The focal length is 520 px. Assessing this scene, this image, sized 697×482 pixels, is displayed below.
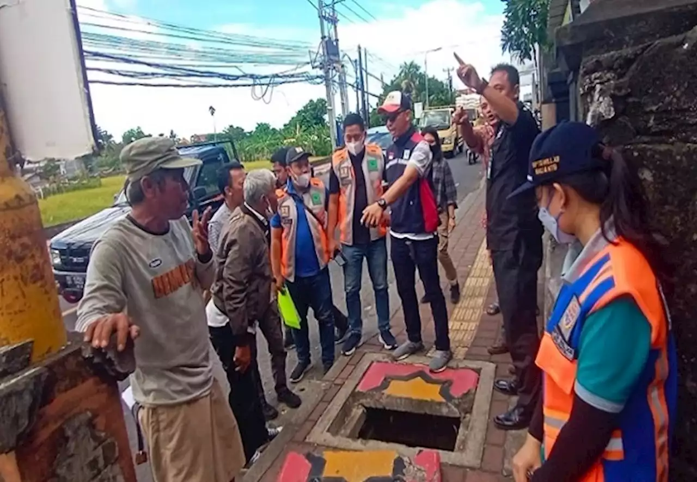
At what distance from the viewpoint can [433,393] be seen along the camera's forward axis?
3.49 metres

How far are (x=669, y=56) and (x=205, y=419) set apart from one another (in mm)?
2279

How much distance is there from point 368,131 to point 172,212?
15.9 m

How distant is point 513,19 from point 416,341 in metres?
8.41

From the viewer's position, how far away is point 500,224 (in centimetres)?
307

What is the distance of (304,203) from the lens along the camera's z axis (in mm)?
4336

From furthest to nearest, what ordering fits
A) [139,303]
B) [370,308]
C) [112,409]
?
[370,308], [139,303], [112,409]

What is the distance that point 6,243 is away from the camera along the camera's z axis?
131cm

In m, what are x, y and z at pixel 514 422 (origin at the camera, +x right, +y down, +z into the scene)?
(0.98, 1.07, 3.07)

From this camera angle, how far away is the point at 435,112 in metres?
24.7

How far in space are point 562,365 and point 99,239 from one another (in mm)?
1826

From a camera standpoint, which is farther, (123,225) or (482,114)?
(482,114)

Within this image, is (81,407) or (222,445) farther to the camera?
(222,445)

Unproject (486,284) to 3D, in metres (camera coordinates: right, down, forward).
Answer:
(1.58, 0.50, 6.00)

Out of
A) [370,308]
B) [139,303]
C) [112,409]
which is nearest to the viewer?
[112,409]

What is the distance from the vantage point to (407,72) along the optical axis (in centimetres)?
5406

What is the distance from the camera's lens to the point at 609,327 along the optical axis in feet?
3.92

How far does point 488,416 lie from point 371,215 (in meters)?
1.43

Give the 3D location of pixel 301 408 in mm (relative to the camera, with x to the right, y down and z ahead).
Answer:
(-321, 1143, 3559)

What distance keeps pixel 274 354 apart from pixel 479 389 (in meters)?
1.47

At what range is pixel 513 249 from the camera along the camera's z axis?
3.01 meters

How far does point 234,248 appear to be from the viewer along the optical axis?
3316 mm

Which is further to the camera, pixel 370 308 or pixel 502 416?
pixel 370 308
